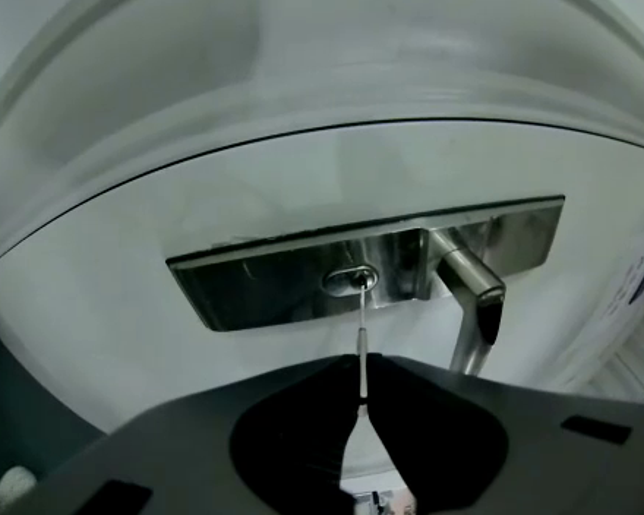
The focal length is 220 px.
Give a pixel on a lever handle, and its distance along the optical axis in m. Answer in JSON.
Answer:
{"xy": [476, 300], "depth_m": 0.103}

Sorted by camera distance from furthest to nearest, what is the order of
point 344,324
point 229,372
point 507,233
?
1. point 229,372
2. point 344,324
3. point 507,233

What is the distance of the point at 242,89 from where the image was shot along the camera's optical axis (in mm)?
93

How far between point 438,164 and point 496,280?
78mm

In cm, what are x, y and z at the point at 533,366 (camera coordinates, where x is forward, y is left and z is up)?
(31.6, -43.7, -24.3)

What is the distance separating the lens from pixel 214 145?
10.8 cm

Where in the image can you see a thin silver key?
(363, 343)

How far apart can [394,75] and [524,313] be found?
11.86 inches

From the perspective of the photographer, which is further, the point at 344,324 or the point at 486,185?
the point at 344,324

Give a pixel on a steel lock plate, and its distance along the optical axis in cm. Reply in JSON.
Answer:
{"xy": [256, 287], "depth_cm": 14.9}

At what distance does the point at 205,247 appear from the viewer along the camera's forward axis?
140mm

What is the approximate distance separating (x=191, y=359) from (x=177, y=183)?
0.174 metres

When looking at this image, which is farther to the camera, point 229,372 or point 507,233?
point 229,372

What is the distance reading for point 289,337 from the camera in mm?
190

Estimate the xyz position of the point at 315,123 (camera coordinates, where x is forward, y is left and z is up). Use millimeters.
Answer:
(105, 5, 70)

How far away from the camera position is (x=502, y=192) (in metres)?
0.125

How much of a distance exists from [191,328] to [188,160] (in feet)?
0.456

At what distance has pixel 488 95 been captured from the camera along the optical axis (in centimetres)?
9.0

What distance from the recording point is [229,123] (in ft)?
0.336

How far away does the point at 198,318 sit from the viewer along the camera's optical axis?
17.3cm

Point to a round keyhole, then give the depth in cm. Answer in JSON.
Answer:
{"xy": [350, 278], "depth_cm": 14.7}
